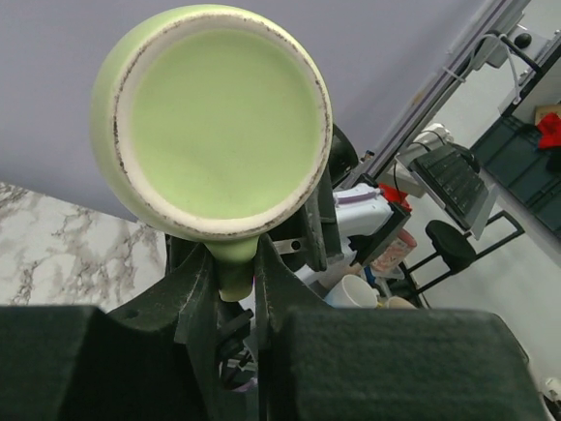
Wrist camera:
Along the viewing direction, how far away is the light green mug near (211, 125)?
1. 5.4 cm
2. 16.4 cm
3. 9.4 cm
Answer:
3
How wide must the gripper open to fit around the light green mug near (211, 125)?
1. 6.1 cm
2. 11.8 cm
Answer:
1
